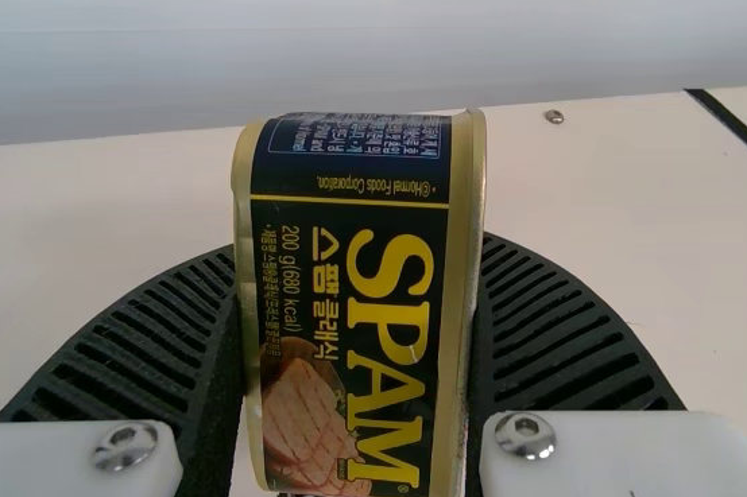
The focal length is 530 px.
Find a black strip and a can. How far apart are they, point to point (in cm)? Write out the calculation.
Black strip: at (713, 107), depth ≈ 43.5 cm
Can: at (360, 209), depth ≈ 9.7 cm
Offset in the image plane ≈ 28.9 cm
Depth offset = 43.5 - 9.7 = 33.8 cm
Total distance = sqrt(offset in the image plane^2 + depth offset^2) = sqrt(28.9^2 + 33.8^2) = 44.5 cm
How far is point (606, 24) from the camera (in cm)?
43.7
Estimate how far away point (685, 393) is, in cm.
25.2
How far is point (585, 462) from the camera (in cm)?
6.3
